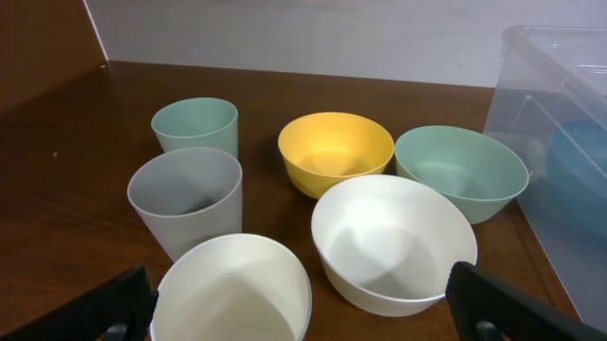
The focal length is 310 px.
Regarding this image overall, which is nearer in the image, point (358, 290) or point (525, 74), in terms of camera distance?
point (358, 290)

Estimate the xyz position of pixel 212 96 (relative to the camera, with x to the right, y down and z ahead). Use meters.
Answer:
(-0.155, -0.126, 0.514)

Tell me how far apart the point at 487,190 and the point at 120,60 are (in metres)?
0.709

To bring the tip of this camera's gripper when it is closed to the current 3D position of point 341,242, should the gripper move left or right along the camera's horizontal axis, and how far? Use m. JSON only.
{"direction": "right", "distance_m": 0.032}

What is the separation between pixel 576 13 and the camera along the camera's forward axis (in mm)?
456

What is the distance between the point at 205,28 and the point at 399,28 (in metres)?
0.350

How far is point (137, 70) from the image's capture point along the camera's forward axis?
0.607m

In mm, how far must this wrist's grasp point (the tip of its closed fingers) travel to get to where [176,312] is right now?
103

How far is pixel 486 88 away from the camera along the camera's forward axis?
0.537 meters

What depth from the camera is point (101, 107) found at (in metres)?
0.485

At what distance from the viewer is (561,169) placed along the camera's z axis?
0.238 metres

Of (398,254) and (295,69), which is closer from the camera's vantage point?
(398,254)

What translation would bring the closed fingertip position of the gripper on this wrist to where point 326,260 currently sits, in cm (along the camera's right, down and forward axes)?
(1.5, 2.7, 11.2)

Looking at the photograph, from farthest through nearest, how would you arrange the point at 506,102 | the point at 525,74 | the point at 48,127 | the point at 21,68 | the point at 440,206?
the point at 21,68, the point at 48,127, the point at 506,102, the point at 525,74, the point at 440,206

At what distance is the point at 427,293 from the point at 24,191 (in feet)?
1.372

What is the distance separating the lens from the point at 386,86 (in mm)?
543

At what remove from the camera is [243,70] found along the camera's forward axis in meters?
0.601

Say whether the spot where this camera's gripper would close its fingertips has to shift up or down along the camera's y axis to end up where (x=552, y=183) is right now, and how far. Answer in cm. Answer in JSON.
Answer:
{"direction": "up", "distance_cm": 2.4}

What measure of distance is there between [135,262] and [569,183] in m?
0.352

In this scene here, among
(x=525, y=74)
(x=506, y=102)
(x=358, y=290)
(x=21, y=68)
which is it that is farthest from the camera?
(x=21, y=68)

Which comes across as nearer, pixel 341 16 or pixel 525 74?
pixel 525 74

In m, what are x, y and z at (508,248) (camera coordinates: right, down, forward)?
(0.180, 0.068, 0.269)

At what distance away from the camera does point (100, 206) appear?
315 mm

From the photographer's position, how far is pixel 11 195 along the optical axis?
1.075 ft

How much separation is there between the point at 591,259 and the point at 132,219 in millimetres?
378

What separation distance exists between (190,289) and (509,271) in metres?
0.247

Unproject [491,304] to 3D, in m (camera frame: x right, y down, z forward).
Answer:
(0.046, 0.033, 0.074)
